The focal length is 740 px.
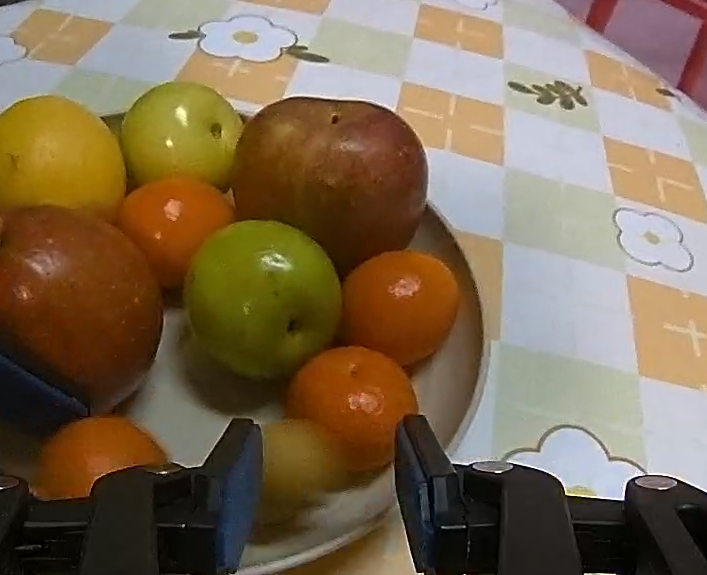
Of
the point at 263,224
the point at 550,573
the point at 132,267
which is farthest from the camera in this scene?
the point at 263,224

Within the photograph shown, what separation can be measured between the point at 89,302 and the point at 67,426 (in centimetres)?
3.2

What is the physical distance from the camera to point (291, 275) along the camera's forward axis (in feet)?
0.681

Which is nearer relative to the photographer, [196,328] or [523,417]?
[196,328]

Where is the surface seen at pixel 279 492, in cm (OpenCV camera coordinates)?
(-1.9, 5.3, 18.8)

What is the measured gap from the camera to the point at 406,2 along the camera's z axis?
1.501 ft

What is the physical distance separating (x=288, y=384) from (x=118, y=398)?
0.054 m

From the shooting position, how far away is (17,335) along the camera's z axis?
0.172m

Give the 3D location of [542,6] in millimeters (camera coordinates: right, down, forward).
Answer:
(138, -202, 501)

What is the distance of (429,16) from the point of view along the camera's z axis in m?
0.450

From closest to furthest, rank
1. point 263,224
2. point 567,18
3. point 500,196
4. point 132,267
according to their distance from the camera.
point 132,267
point 263,224
point 500,196
point 567,18

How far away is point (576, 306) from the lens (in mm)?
282

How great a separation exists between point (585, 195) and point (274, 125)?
0.168 m

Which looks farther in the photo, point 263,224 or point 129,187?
point 129,187

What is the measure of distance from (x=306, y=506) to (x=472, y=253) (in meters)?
0.139

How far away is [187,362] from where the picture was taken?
231 mm

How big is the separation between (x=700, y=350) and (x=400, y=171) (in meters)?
0.144

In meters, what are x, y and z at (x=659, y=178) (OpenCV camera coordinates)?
(0.157, -0.055, 0.357)

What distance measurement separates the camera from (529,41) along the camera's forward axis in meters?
0.446

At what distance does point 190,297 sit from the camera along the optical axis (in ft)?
0.702

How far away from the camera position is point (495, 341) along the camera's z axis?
0.862 feet

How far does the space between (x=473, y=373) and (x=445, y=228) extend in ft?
0.206
